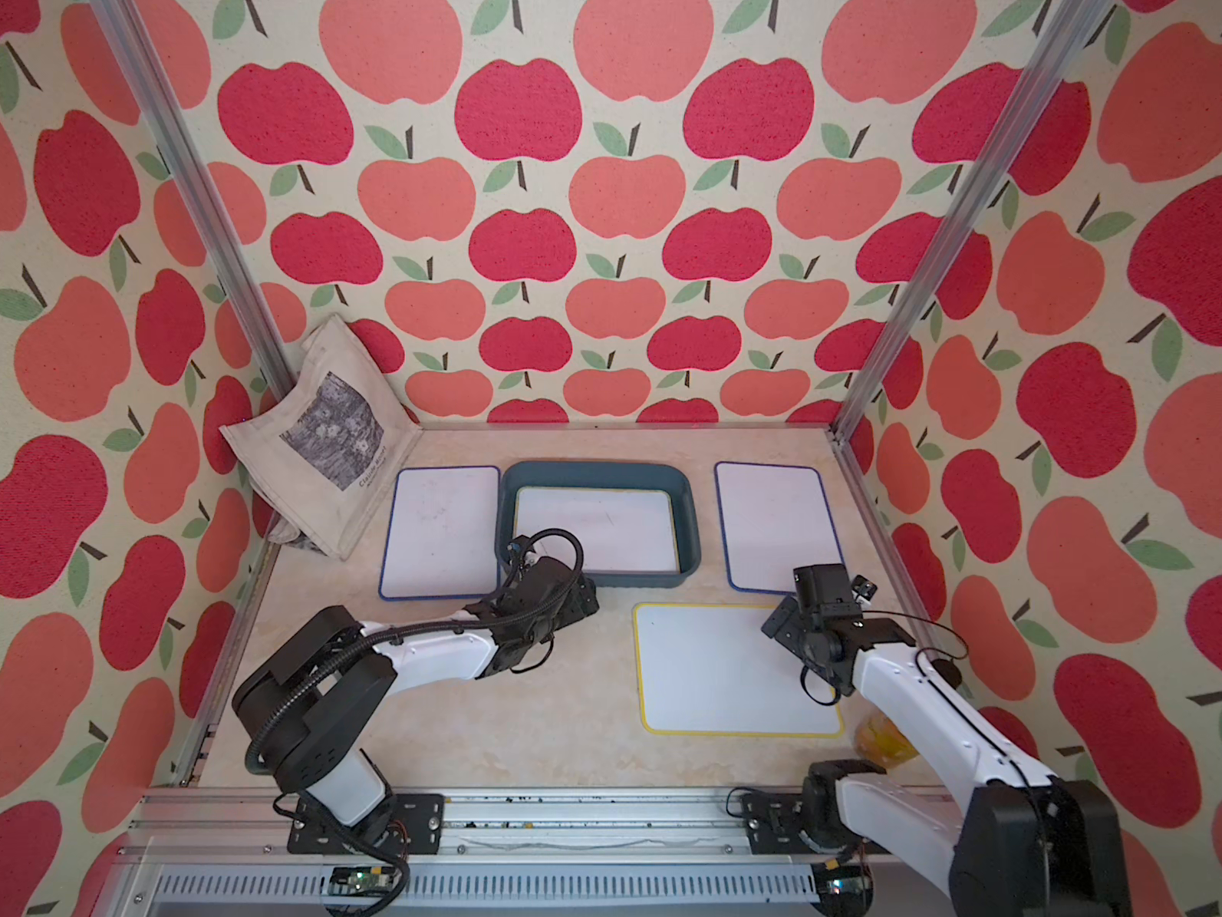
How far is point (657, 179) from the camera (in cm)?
89.1
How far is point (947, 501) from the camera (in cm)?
95.0
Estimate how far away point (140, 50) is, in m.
0.727
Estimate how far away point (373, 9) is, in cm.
73.2
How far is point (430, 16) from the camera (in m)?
0.742
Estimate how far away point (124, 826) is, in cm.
75.4
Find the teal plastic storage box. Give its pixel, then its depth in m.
(617, 475), 1.068 m
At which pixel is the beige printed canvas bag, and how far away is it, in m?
(321, 462), 1.041 m
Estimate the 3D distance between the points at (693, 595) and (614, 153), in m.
0.730
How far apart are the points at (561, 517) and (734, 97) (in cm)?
71.8
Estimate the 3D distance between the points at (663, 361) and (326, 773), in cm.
94.2
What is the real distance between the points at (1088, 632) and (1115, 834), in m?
0.400
